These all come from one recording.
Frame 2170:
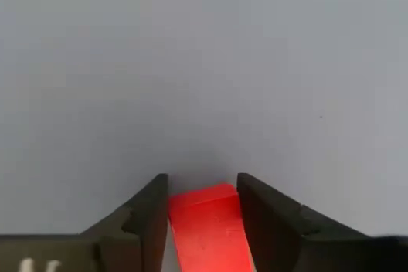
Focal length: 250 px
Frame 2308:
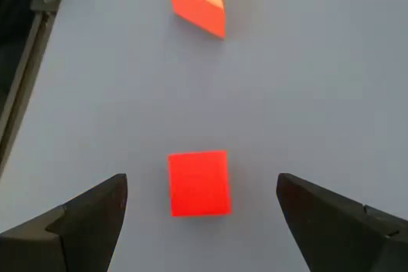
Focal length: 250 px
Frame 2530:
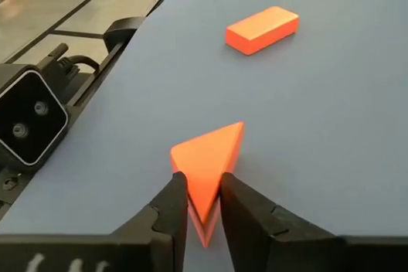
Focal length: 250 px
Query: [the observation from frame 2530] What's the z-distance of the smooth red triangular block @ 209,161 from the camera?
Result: Roughly 107mm.
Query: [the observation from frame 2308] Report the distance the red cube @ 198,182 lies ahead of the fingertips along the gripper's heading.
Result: 14mm forward.
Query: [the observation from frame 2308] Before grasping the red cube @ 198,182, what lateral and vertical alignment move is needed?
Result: Just 1mm to the left and 9mm down.
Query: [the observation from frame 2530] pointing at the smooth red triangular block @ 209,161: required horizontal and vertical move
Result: Roughly 3mm to the right and 10mm up.
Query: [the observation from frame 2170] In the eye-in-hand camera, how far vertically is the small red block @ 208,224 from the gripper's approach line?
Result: Roughly 9mm down.
